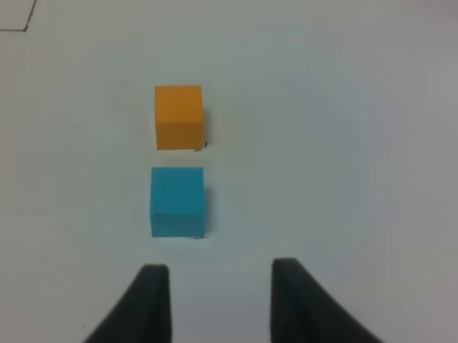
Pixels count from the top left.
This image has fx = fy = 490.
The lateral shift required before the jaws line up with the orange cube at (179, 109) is 11 mm to the left.
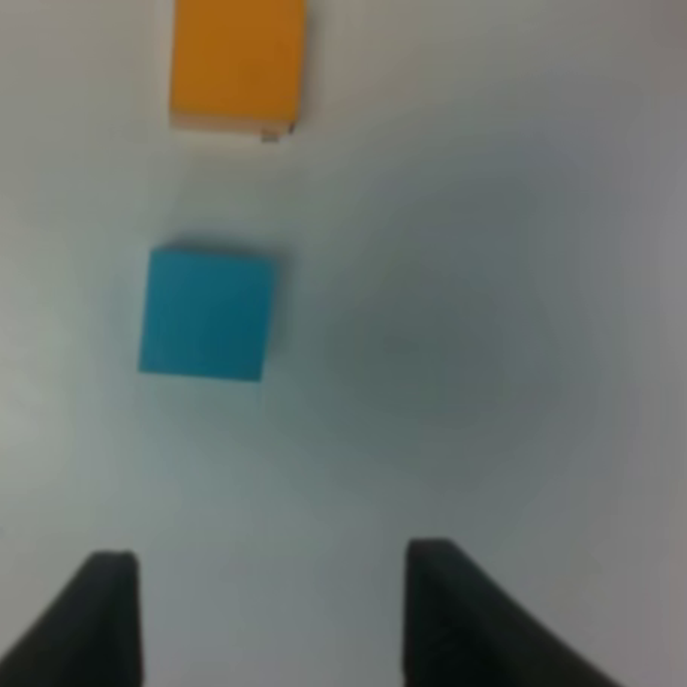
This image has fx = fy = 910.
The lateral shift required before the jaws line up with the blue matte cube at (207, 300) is 5 mm to the left.
